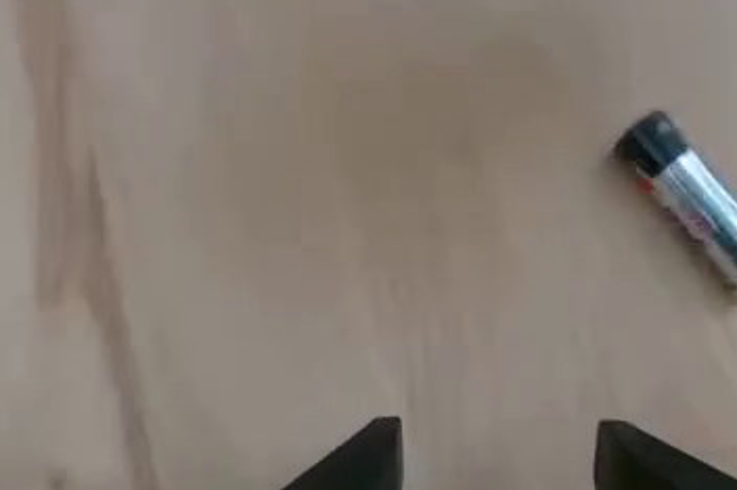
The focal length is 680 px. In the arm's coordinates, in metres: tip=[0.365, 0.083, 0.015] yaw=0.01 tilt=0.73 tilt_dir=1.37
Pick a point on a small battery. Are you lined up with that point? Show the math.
Small battery: at (675, 174)
Spot straight below the gripper: (472, 459)
Gap right in the image: about 0.048 m
Gap up in the image: about 0.066 m
Image right, in the arm's axes = (cos(yaw), sin(yaw)) = (cos(0.01), sin(0.01)) = (1.000, 0.010)
Image up, in the arm's axes = (-sin(yaw), cos(yaw)) = (-0.010, 1.000)
Move = gap right * image right + gap up * image up = 0.048 * (1.000, 0.010) + 0.066 * (-0.010, 1.000) = (0.047, 0.066) m
New position = tip + move = (0.365, 0.083) + (0.047, 0.066) = (0.412, 0.149) m
Length of the move = sqrt(0.047^2 + 0.066^2) = 0.081 m
Lined up (within 0.02 m)? 0.081 >= 0.02, so no
